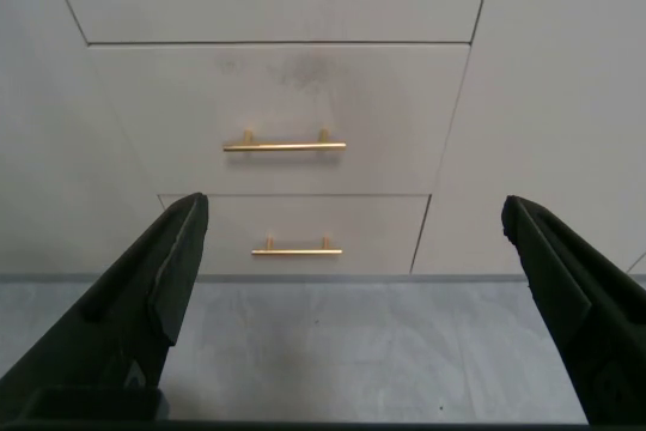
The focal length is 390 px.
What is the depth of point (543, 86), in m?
0.43
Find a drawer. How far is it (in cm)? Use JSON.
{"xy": [370, 91], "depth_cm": 43.0}
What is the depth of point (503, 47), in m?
0.40
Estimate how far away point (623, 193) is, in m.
0.57
